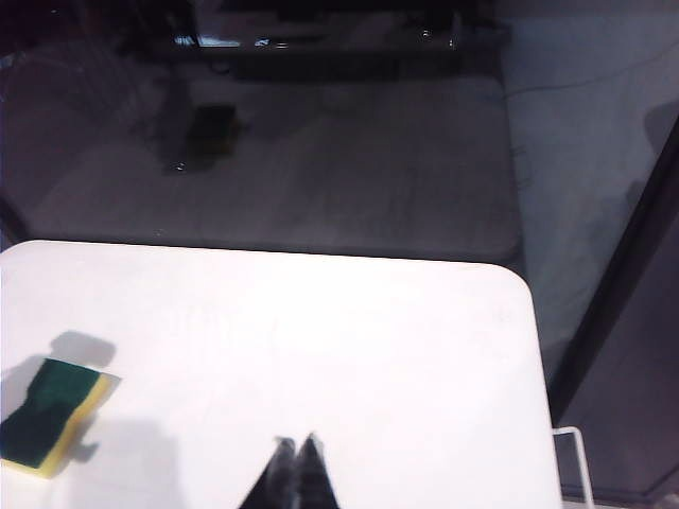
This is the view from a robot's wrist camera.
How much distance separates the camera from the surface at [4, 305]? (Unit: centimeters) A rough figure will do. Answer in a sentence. From where the picture was taken, the surface at [4, 305] is about 62 cm away.
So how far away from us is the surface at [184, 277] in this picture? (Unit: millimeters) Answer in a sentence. The z-distance from the camera to the surface at [184, 277] is 632 mm.
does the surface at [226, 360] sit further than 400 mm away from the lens Yes.
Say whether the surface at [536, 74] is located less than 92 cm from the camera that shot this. Yes.
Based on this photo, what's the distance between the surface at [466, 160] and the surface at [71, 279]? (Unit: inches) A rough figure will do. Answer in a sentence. A string stretched from the surface at [466, 160] to the surface at [71, 279] would measure 21 in.
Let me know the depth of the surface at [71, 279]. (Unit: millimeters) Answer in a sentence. The estimated depth of the surface at [71, 279] from the camera is 642 mm.
